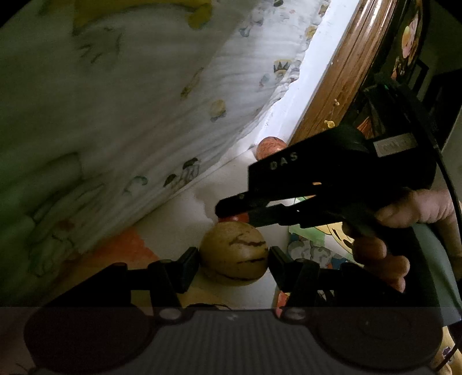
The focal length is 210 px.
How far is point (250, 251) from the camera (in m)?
0.138
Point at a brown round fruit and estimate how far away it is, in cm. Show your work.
Position in the image: (233, 251)
Opposite edges: (199, 253), (267, 253)
Apparent span = 267 - 199 = 68 px
Physical span ~ 4.7 cm
Depth = focal length * physical span / apparent span = 210 * 4.7 / 68 = 14.5 cm
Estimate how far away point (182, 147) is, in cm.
14.3
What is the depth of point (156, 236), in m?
0.175
